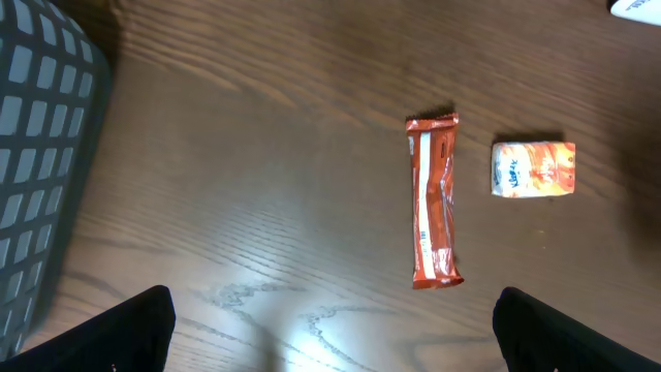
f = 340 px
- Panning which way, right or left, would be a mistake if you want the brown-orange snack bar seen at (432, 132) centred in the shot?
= left
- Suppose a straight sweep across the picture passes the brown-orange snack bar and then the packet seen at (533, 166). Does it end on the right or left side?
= right
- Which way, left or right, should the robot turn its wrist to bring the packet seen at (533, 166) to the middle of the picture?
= right
